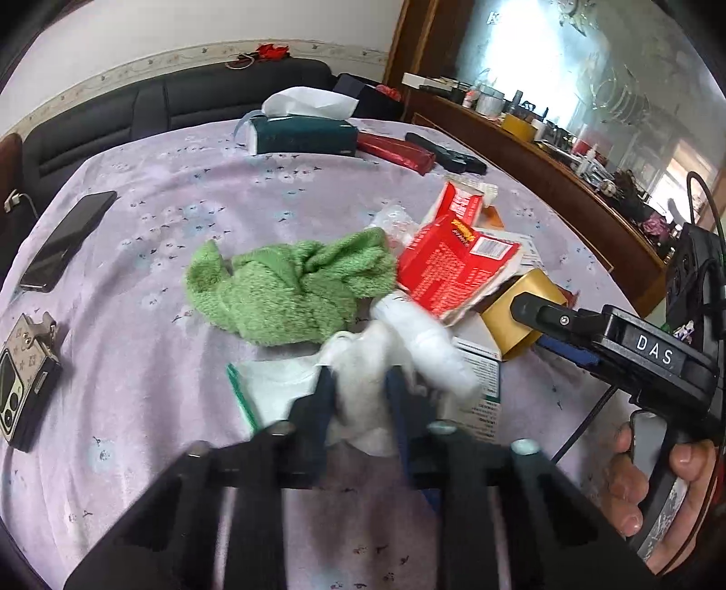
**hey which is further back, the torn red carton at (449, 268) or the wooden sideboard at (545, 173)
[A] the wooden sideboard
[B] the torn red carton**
[A]

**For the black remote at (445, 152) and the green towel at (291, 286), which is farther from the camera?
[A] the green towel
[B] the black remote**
[B]

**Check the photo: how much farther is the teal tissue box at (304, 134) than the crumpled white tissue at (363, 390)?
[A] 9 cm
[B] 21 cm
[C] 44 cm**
[B]

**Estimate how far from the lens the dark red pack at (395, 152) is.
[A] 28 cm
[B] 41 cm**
[B]

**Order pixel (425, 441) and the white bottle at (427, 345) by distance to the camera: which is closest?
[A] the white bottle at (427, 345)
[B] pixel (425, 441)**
[B]

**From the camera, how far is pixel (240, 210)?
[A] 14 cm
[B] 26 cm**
[B]

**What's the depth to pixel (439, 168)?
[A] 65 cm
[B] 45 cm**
[B]

